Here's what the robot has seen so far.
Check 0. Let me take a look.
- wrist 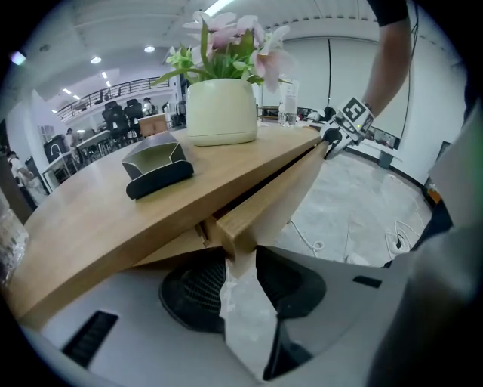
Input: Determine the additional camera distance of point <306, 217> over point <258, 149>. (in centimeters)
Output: 49.2 cm
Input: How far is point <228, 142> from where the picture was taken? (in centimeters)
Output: 13.7 cm
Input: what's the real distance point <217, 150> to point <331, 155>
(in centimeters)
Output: 34.7 cm
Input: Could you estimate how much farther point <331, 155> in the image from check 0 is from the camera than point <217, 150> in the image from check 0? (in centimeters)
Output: 15.9 cm
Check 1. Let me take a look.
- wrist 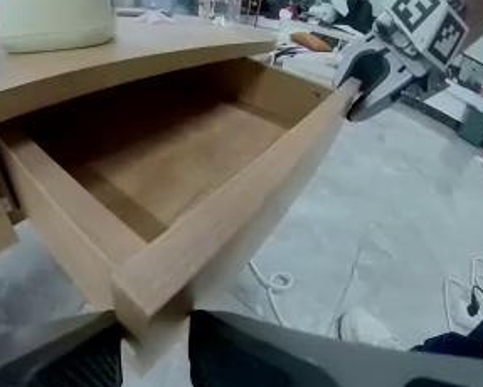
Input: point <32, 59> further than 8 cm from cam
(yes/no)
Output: yes
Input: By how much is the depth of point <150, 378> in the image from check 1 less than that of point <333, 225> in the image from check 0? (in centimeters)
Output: 16.8 cm
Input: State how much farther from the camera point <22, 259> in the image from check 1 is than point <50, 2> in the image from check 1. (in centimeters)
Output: 31.7 cm
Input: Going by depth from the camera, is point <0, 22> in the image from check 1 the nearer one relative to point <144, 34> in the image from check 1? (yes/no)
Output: yes
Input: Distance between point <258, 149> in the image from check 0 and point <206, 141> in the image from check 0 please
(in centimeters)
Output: 6.7 cm
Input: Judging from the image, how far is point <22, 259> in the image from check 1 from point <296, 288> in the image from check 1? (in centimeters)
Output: 66.0 cm
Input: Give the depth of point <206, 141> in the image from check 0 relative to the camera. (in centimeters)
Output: 13.4 cm
